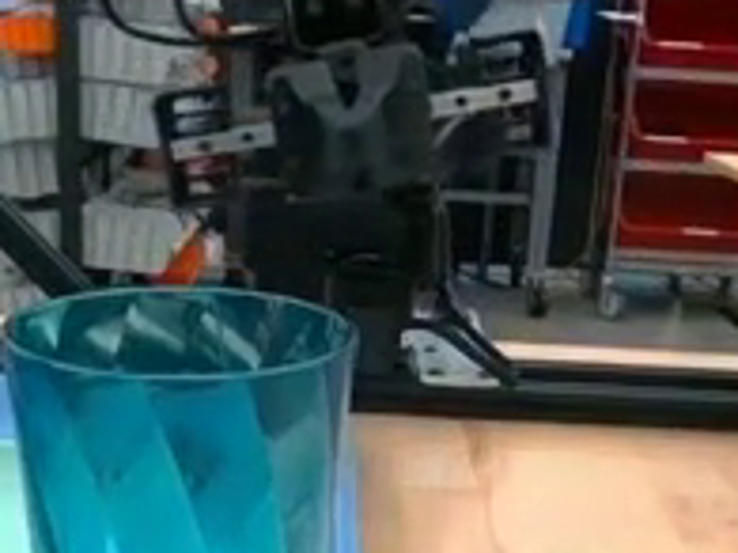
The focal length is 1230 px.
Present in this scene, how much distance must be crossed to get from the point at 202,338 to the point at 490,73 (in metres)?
0.297

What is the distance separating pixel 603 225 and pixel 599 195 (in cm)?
11.1

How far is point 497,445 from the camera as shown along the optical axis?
0.697m

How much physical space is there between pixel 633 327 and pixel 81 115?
91.96 inches

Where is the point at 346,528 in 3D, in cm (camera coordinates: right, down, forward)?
(-1.0, 10.8, 51.7)

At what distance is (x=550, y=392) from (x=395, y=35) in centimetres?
25.6

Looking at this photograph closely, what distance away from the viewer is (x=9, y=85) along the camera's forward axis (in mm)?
2598

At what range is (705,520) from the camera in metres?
0.604

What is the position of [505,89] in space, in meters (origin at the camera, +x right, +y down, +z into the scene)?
(0.062, -0.085, 0.588)

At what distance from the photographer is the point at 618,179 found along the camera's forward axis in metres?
4.528

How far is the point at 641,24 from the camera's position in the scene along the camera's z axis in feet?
14.358

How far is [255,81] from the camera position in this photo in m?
0.594

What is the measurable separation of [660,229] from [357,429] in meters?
4.057

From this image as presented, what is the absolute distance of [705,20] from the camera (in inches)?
173.79

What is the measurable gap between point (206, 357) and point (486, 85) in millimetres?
292

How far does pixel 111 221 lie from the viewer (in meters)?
2.712

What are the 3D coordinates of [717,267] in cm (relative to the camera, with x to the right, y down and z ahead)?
(127.9, -2.4, 461.0)

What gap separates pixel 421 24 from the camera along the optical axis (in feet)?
2.013
